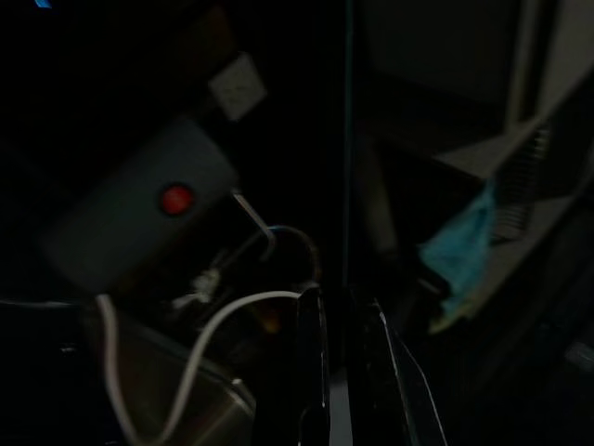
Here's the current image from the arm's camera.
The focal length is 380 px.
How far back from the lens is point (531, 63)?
about 0.576 m

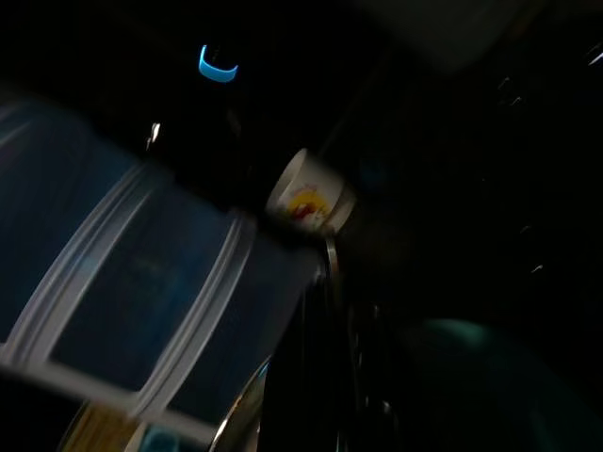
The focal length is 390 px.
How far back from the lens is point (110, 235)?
about 0.347 m

